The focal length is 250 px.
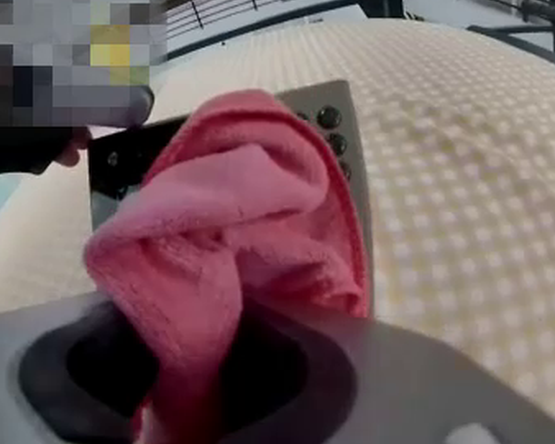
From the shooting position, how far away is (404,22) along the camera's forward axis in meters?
0.441

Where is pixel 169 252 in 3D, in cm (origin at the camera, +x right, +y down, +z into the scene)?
(-3.4, 1.1, 7.6)

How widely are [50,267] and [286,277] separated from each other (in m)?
0.299

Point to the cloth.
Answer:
[224,231]

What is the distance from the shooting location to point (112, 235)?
0.217 ft

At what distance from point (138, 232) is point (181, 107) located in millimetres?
416

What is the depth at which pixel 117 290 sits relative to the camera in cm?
7.0

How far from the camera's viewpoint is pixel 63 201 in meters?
0.298

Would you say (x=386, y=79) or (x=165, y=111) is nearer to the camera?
(x=386, y=79)

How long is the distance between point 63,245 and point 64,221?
52 mm

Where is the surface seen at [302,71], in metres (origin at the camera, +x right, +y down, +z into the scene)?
(0.055, -0.240, 0.369)

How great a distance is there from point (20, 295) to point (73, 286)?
9.1 cm

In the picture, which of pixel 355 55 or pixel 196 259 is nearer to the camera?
pixel 196 259

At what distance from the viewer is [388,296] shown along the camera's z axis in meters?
0.164

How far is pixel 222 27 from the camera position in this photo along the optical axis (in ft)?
18.114

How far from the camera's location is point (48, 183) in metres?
0.342

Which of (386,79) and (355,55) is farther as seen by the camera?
(355,55)

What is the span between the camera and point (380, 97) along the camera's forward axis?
0.281m
